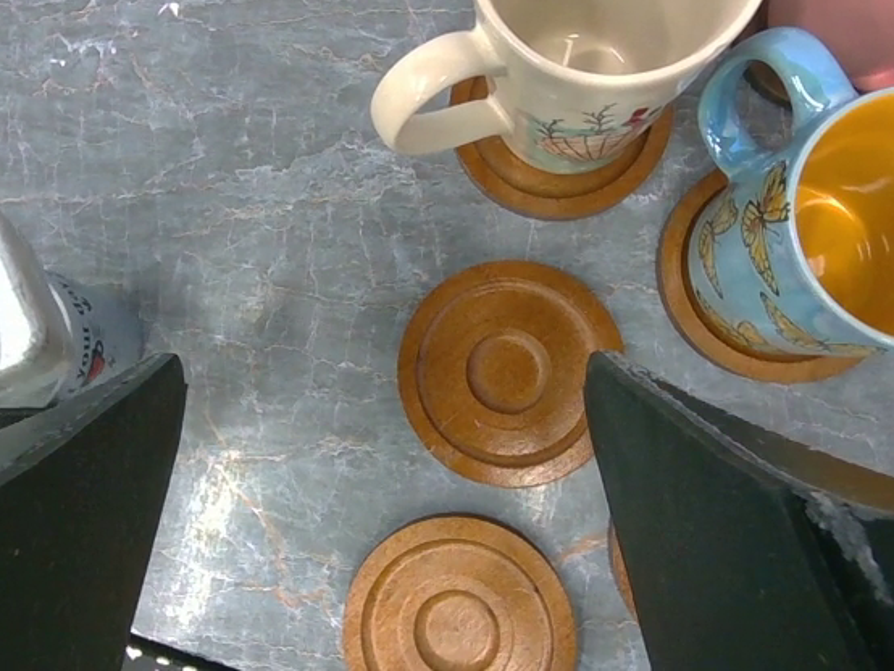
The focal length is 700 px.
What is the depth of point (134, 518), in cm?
12.0
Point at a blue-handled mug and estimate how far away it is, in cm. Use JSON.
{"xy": [885, 239], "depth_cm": 30.0}
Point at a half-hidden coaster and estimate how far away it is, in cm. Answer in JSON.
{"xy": [510, 325], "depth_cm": 34.0}
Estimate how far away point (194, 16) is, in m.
0.39
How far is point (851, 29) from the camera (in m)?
0.28
